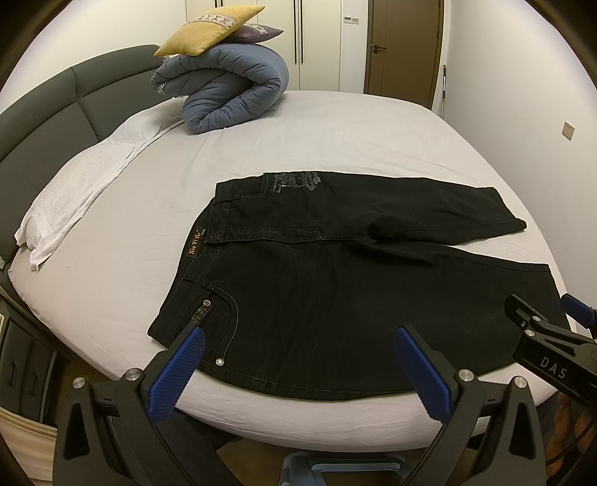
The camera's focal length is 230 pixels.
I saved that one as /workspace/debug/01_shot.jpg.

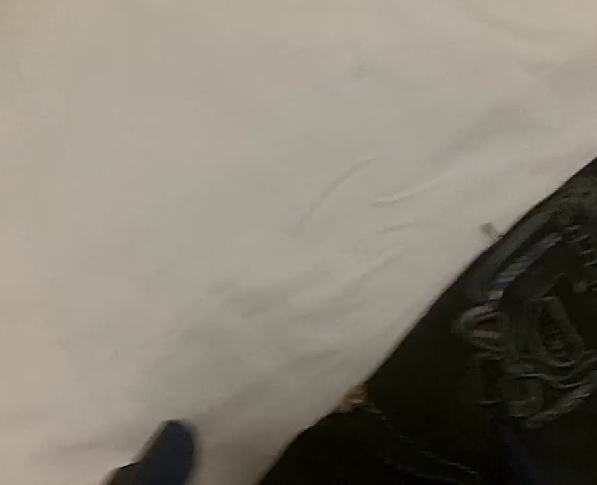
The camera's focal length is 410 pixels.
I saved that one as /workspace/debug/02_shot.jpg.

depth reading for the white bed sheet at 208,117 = 147 millimeters
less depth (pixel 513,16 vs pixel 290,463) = pixel 290,463
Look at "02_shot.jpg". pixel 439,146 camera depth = 132 millimeters
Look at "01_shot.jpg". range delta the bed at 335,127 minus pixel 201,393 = 569 millimeters
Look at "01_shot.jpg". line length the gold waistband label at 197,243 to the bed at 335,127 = 721 millimeters
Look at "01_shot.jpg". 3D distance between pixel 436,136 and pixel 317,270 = 944 millimeters
